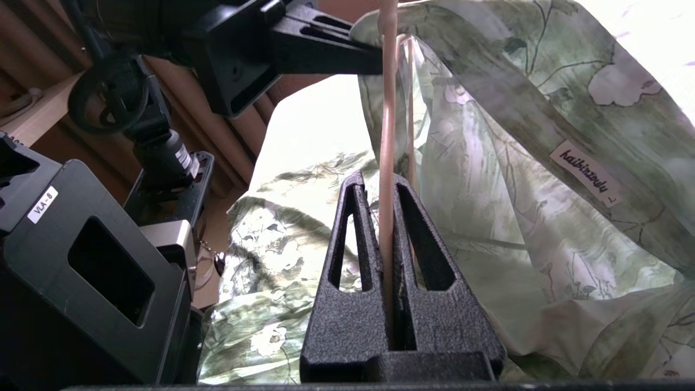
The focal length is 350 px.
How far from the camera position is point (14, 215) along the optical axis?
28.6 centimetres

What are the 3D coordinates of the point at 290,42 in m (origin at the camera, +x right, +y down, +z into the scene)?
(-0.033, -0.086, 0.194)

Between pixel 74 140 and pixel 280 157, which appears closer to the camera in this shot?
pixel 280 157

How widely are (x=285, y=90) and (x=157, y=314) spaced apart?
4.435 ft

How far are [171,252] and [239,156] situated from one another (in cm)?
117.2

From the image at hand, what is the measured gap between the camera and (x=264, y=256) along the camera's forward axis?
478 mm

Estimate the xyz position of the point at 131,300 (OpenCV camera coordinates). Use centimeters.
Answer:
(-28.6, 13.5, 45.2)

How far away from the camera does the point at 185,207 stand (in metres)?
0.648

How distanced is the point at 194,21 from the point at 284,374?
0.324 meters

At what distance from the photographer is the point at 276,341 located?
1.254 feet

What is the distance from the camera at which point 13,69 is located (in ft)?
4.543

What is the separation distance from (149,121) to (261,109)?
1.046 meters

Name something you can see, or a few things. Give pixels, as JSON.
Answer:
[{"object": "hanger", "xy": [387, 108]}]

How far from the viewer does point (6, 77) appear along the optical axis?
1390 mm

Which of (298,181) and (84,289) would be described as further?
(298,181)

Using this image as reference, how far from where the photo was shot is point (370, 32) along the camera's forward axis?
0.181 meters

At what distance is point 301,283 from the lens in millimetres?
421

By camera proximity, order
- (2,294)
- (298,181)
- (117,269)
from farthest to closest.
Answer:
(298,181) → (117,269) → (2,294)
